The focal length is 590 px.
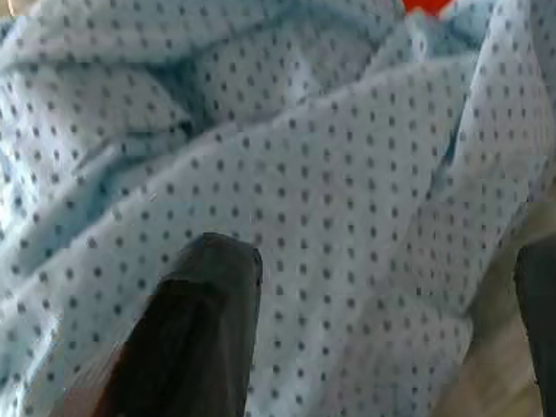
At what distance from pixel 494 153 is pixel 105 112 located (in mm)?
112

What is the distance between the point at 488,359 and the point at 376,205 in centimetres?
7.4

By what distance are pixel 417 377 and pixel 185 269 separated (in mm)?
106

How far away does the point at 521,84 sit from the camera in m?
0.173

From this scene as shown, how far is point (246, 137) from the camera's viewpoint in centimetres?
15.8

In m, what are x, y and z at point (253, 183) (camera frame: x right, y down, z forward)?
(-0.006, -0.006, 0.156)

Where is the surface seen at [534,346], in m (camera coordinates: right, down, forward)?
(0.044, 0.024, 0.098)

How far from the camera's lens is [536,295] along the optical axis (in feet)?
0.311

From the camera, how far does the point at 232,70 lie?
0.186 meters

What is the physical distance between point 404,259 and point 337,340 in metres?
0.032

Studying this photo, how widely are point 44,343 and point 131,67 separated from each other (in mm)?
81

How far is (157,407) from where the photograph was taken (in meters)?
0.060

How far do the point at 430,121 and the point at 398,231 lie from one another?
33 mm

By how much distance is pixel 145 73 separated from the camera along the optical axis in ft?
0.586

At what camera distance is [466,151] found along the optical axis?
0.550 ft

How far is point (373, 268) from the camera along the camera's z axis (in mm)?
157

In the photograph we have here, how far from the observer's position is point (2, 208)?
0.167 meters

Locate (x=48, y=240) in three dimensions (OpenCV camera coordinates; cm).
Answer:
(-5.8, 0.8, 15.7)
